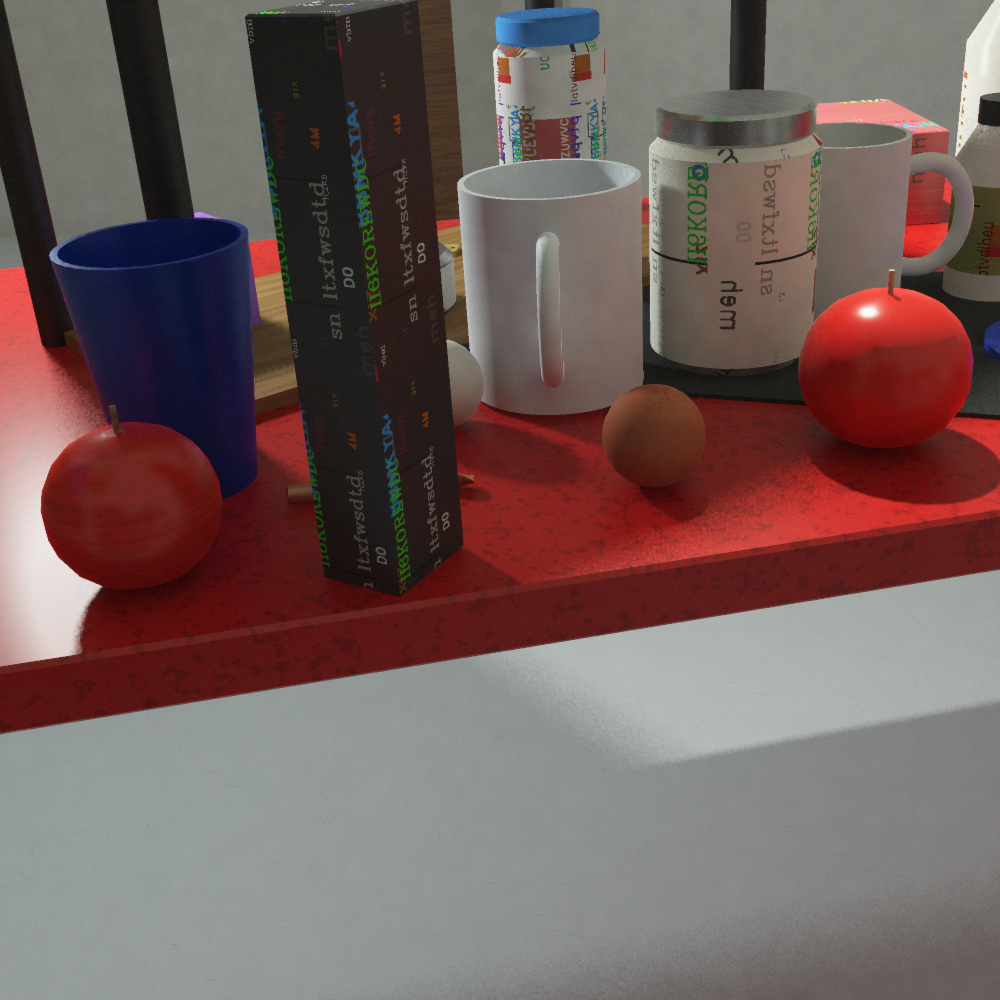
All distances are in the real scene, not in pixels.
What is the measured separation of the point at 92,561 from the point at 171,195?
18.8cm

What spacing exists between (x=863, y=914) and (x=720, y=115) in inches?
35.00

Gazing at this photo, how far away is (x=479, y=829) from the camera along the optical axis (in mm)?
1350

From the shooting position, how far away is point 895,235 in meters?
0.667

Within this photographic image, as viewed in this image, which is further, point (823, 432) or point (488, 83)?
point (488, 83)

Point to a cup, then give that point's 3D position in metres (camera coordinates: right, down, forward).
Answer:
[170,331], at (-0.130, -0.066, 0.497)

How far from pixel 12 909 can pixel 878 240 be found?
3.564 ft

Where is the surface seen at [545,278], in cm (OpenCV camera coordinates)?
(1.9, -9.4, 53.8)

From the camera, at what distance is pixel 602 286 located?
0.578 meters

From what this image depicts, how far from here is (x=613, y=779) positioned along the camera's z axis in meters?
1.411

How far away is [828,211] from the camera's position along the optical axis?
0.654 meters

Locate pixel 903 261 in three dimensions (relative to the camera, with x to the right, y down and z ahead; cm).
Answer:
(22.2, -13.1, 69.4)

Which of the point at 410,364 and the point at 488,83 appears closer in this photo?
the point at 410,364

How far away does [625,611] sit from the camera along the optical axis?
18.74 inches

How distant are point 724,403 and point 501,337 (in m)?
0.112

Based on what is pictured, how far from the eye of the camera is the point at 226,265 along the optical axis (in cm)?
50.2

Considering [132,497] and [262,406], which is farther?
[262,406]

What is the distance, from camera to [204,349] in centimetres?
50.8

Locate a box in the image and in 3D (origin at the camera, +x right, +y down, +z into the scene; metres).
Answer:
(361, 281), at (-0.045, -0.071, 0.408)
